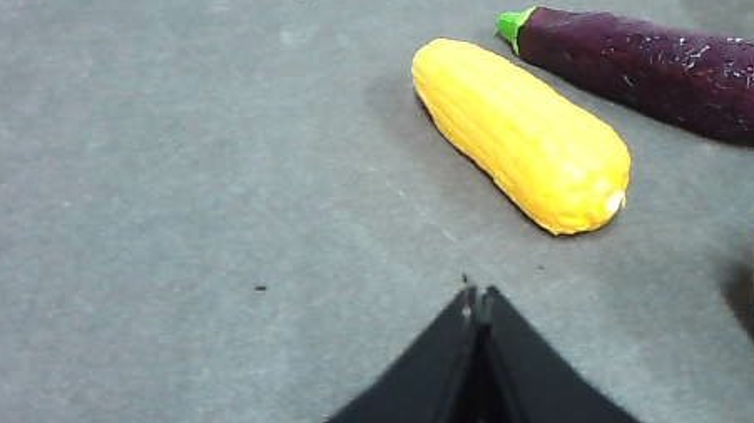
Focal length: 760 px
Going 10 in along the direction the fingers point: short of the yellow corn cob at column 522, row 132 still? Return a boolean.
false
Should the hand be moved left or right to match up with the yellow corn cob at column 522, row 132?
right
